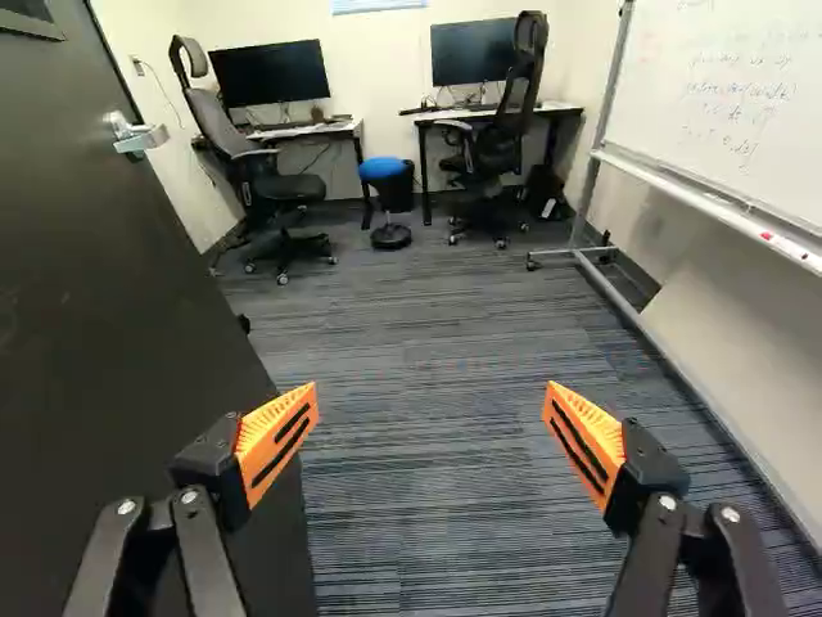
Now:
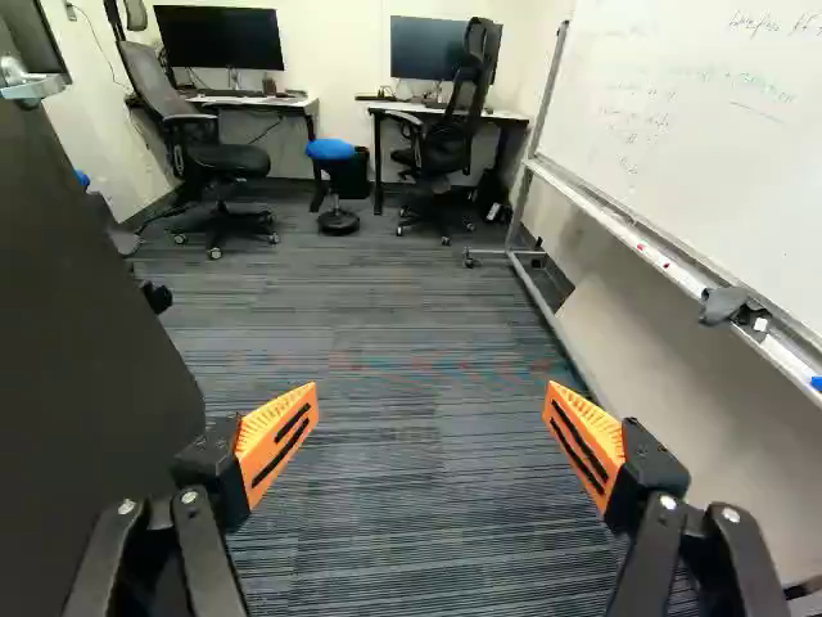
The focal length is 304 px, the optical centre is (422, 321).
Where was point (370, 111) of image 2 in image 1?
[416, 123]
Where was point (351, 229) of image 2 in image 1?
[404, 242]
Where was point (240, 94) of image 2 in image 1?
[292, 126]
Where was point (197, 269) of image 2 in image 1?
[267, 295]
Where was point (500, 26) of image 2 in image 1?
[545, 16]
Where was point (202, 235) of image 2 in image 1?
[268, 263]
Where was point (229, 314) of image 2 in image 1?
[301, 337]
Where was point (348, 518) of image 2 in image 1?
[445, 550]
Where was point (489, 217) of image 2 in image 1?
[545, 215]
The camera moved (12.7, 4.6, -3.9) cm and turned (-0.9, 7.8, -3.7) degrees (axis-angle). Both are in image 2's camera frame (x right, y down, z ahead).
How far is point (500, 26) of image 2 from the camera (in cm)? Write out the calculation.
Same point in image 1: (545, 16)
Lens distortion: small
With the camera's turn undone = (545, 16) rotated by (0.9, -7.8, 3.7) degrees = (519, 28)
Shift in x = 519 - 500 = 19 px
Pixels from centre = 519 - 422 = 97 px
Depth = (focal length · move right - pixels from centre · move ahead) / shift = (304 · 12.7 - 97 · (-3.9)) / 19 = (3860.8 - (-378.3)) / 19 = 4239.1 / 19 = 223.1 cm
